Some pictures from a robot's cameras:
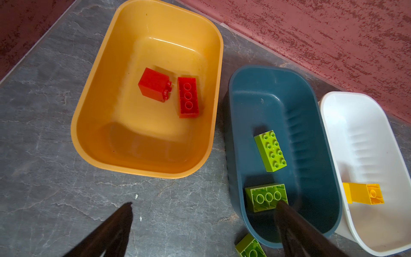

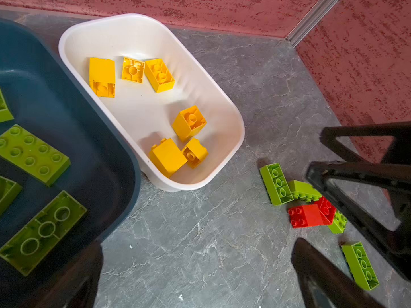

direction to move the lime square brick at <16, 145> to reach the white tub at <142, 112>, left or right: right
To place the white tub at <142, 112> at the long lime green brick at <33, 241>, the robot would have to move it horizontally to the left in the image.
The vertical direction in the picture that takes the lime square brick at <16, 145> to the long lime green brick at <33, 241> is down.
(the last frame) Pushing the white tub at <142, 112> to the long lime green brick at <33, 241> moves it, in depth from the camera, closer
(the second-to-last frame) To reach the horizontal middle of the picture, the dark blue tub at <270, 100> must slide left.
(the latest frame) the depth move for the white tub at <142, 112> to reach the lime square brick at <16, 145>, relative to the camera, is closer
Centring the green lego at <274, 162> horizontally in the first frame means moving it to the left.
